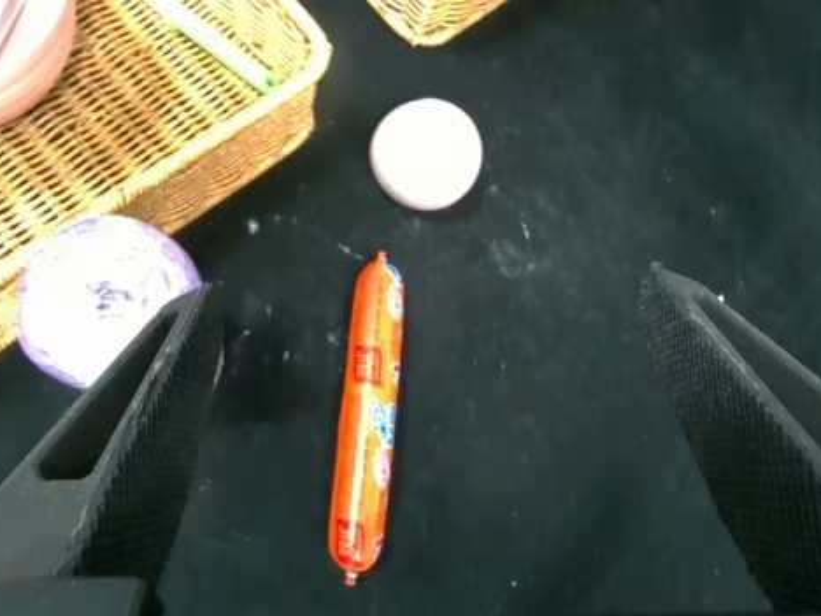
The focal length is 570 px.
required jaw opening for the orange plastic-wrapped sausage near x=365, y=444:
2.8 cm.
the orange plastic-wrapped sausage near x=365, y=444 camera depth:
29.1 cm.
